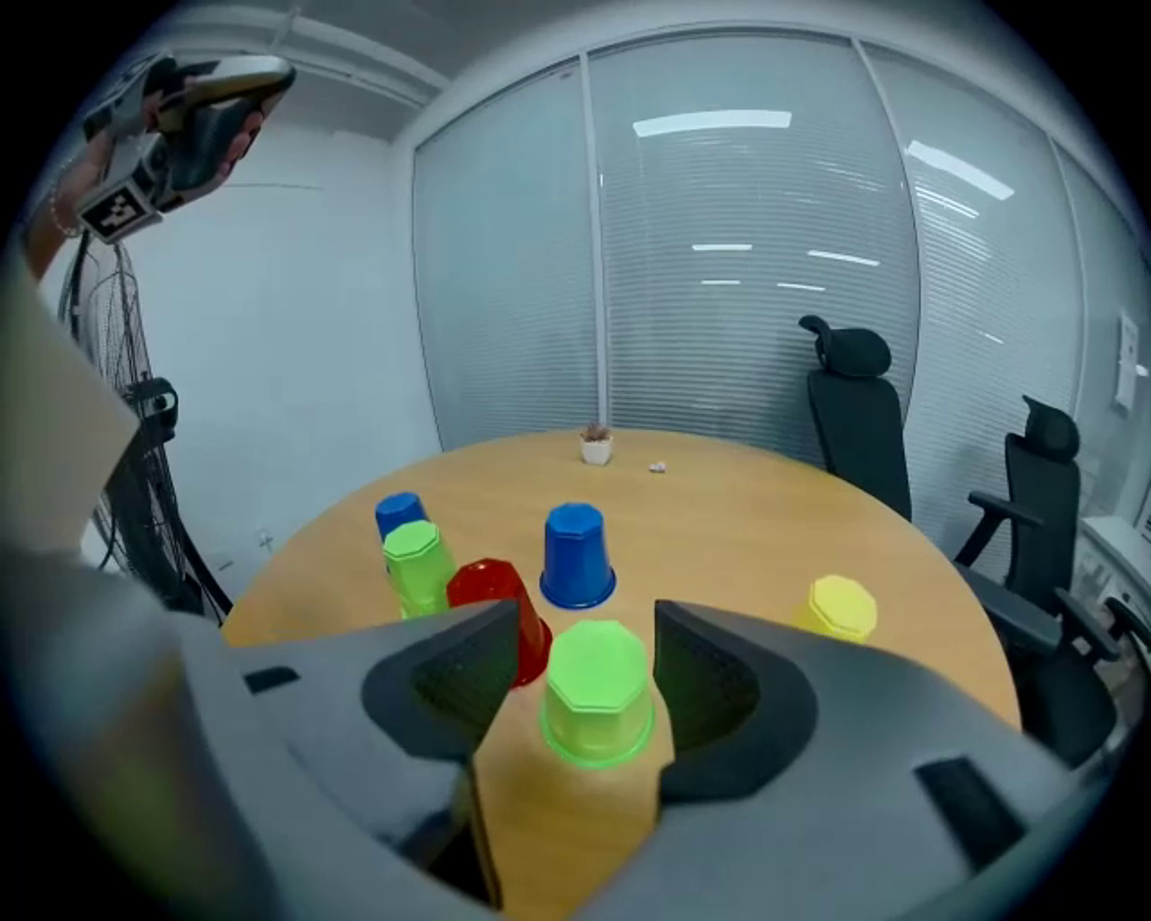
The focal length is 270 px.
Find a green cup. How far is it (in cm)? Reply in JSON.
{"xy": [596, 693], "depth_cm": 9.2}
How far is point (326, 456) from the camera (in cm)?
116.5
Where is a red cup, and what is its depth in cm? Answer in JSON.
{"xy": [488, 580], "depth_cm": 15.6}
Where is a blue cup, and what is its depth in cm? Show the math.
Position in the image: (578, 554)
Edges: (545, 557), (608, 557)
Span in pixels = 608 - 545 = 63 px
Actual span: about 5.3 cm
Depth = focal length * actual span / span in pixels = 270 * 5.3 / 63 = 22.7 cm
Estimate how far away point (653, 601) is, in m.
0.22
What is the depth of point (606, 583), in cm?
23.3
